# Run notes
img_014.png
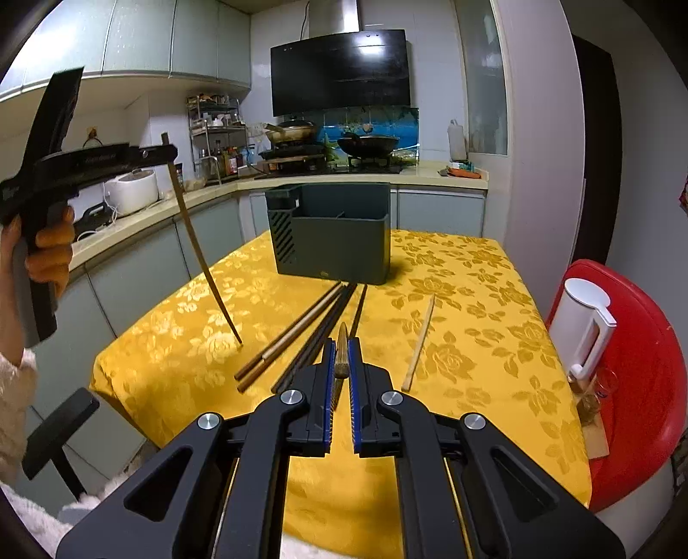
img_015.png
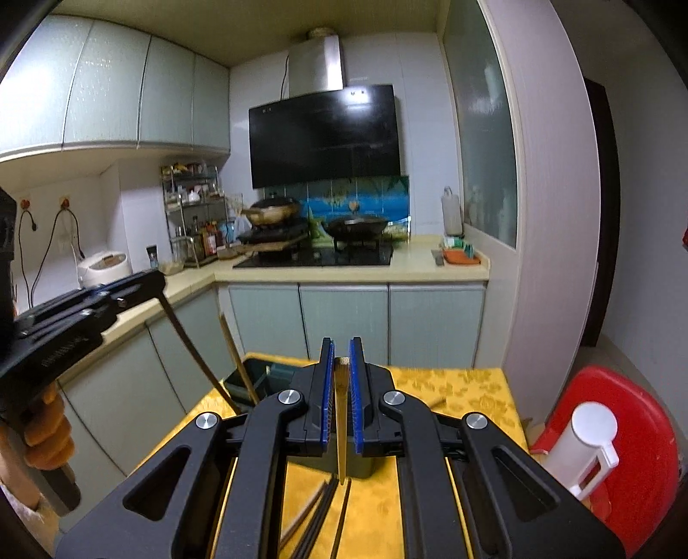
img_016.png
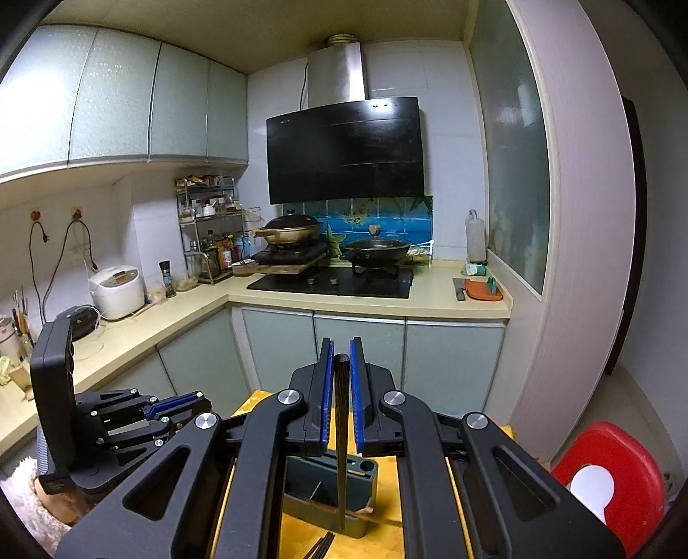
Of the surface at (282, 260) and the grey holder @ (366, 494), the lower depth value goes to the grey holder @ (366, 494).
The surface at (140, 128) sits 0.745 meters from the camera.
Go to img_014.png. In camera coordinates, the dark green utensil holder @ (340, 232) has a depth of 0.421 meters.
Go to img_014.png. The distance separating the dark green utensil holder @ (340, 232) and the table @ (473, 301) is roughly 0.240 meters.
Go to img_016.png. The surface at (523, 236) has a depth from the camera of 0.715 meters.
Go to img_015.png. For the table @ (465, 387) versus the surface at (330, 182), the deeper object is the surface at (330, 182).
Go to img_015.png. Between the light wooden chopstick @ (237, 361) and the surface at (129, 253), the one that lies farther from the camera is the surface at (129, 253).
